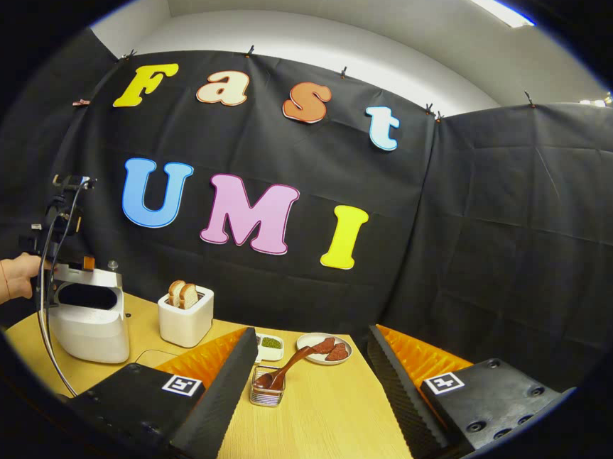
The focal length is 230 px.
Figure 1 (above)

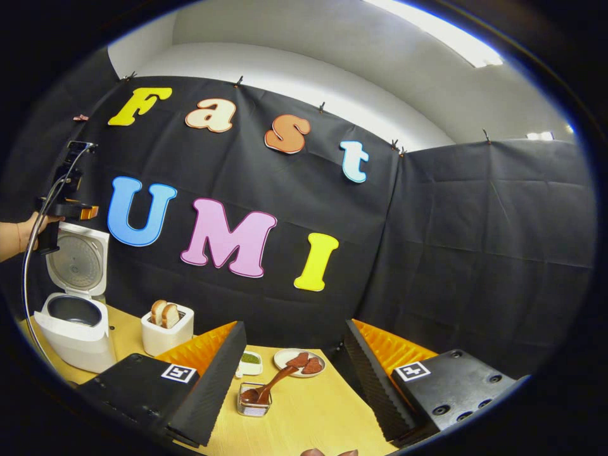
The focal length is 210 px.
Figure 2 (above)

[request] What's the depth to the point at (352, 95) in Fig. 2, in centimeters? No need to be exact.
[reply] ~130cm.
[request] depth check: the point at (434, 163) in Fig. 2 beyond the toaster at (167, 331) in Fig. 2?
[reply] Yes.
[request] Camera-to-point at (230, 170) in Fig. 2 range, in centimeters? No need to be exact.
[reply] ~81cm.
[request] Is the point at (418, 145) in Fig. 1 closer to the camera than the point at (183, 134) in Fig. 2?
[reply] No.
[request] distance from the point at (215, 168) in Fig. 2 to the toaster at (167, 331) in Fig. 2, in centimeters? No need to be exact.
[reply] ~73cm.
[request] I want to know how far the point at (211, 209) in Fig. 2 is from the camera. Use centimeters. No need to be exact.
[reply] ~77cm.
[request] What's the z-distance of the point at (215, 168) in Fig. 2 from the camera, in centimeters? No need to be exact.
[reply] ~78cm.
